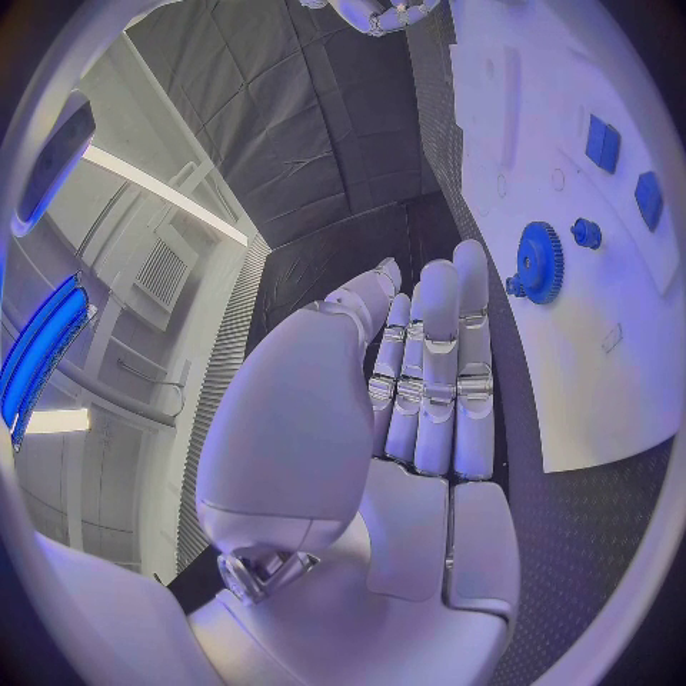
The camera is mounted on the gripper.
In this image, the depth of pixel (438, 222) is roughly 81 centimeters.
The camera sees pixel (259, 167) at a depth of 86 centimeters.
For pixel (196, 287) versus pixel (506, 225), closer to the camera is pixel (506, 225).
A straight line from pixel (205, 295) to pixel (438, 222) would be 191 centimeters long.
The distance between the lens and pixel (297, 230) is 121 centimeters.
The distance from the camera to pixel (326, 223) is 116 centimeters.
